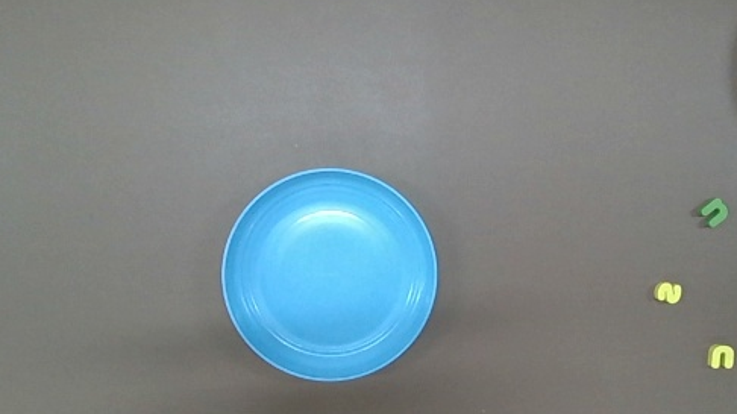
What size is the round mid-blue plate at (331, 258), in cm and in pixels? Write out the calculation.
Physical size ≈ 19.7 cm
Opposite edges: (222, 274), (435, 274)
Size in the image = 435 − 222 = 213 px
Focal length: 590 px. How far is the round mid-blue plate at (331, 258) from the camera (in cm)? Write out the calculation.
Distance = focal length × physical size / size in the image = 590 × 19.7 / 213 = 54.6 cm
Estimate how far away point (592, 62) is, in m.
0.565
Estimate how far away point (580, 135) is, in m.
0.570
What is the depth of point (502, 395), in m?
0.589
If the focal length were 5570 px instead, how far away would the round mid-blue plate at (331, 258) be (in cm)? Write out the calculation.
Distance = focal length × physical size / size in the image = 5570 × 19.7 / 213 = 515.2 cm
